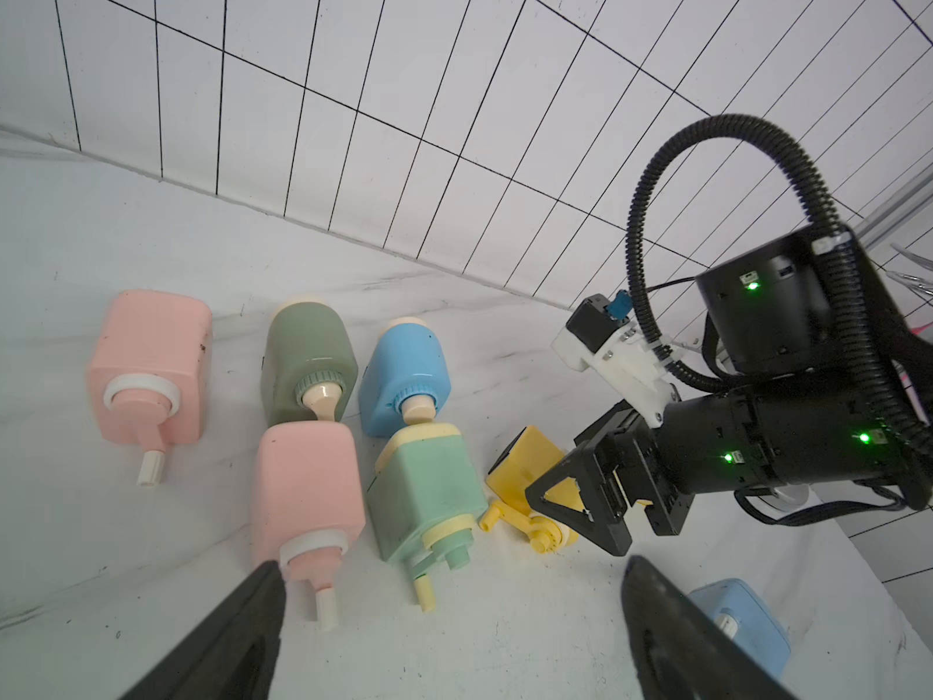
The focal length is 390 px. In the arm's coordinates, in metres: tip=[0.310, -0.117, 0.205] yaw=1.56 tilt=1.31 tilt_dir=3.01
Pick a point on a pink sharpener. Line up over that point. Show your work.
Pink sharpener: pixel (305, 491)
Spot straight below the gripper: (286, 698)
Error right in the picture ≈ -0.023 m, after correcting for the viewing angle (in raw pixels, the point is right of the landing spot)
Error up in the picture ≈ 0.071 m
Picture right, in the arm's axes = (cos(yaw), sin(yaw)) = (cos(1.56), sin(1.56)) = (0.011, 1.000)
Picture up, in the arm's axes = (-sin(yaw), cos(yaw)) = (-1.000, 0.011)
Move = error right × picture right + error up × picture up = -0.023 × (0.011, 1.000) + 0.071 × (-1.000, 0.011) = (-0.071, -0.022) m
Goal = tip + move = (0.310, -0.117) + (-0.071, -0.022) = (0.239, -0.139) m
Distance to move = √((-0.071)² + (-0.022)²) = 0.074 m
Lined up already (within 0.02 m)? 0.074 ≥ 0.02, so no
